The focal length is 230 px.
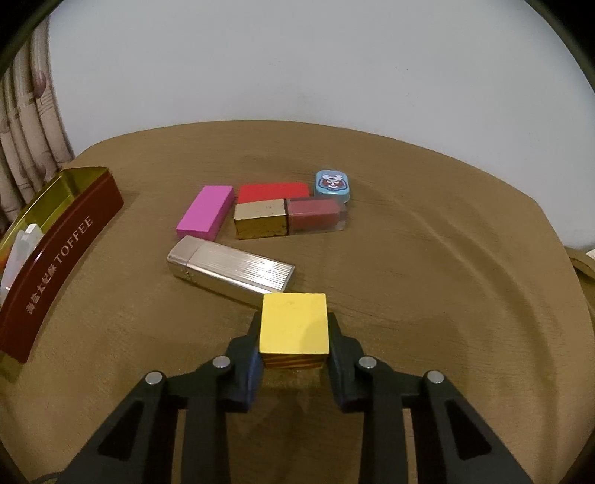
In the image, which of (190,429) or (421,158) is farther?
(421,158)

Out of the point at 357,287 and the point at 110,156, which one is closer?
the point at 357,287

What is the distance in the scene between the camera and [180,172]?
259 mm

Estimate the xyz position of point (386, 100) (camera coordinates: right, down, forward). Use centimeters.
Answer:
(14.0, -23.5, 27.2)

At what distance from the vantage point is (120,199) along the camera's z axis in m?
0.21

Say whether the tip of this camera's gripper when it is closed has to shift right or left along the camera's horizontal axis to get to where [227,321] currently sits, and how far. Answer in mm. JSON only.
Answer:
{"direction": "left", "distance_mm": 44}

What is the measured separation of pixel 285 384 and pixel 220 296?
71 millimetres

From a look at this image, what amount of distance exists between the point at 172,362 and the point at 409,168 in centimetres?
34.5

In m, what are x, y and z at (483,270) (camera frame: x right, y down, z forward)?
(0.181, 0.016, 0.164)

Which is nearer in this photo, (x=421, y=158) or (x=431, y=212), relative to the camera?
(x=431, y=212)

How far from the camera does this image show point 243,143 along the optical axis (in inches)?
12.29

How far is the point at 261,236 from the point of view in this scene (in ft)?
0.58

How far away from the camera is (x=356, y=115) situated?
305 millimetres

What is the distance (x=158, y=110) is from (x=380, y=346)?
1.863 ft

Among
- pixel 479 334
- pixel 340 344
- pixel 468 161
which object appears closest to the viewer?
pixel 340 344

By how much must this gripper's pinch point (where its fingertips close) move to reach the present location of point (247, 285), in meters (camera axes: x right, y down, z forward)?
(-0.029, -0.019, 0.001)

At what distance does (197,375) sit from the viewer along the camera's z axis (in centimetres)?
6.7

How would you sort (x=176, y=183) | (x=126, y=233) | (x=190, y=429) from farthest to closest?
(x=176, y=183) > (x=126, y=233) > (x=190, y=429)

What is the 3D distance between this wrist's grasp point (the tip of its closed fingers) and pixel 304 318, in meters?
0.03

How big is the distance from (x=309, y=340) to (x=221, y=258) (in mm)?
81

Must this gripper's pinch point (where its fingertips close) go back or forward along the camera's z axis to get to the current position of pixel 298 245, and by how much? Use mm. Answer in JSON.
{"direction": "forward", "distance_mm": 46}

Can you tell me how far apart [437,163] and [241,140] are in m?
0.31

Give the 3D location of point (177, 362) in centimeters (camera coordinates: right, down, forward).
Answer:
(-7.2, 6.6, 11.6)

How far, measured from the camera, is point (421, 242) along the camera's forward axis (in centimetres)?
18.4

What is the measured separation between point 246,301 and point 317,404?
0.245 feet

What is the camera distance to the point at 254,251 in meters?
0.17

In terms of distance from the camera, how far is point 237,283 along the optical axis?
0.13 m
